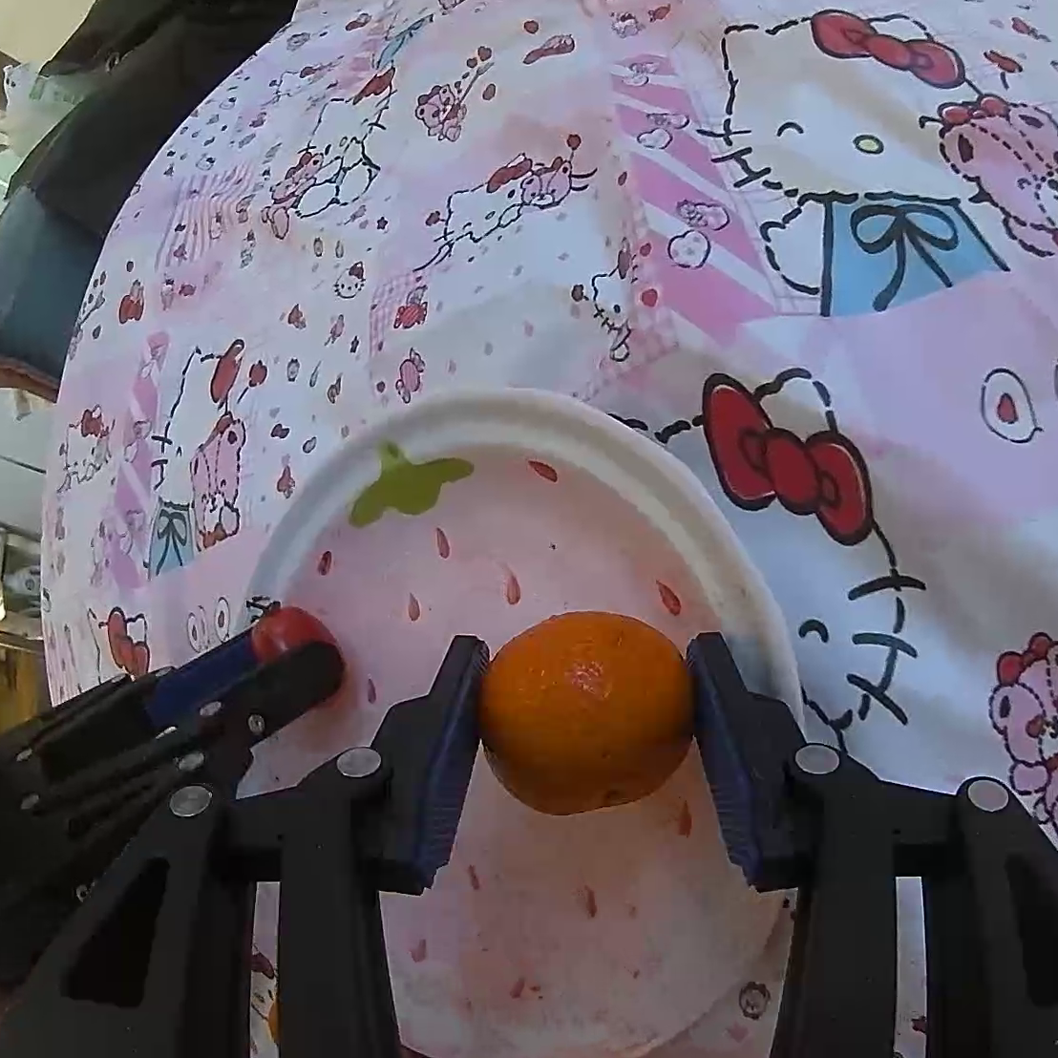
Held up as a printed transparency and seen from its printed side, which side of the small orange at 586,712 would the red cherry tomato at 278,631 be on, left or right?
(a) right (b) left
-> b
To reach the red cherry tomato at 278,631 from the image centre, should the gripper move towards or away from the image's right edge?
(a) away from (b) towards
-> a
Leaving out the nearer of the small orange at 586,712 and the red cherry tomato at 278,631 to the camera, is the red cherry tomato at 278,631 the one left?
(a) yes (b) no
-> a
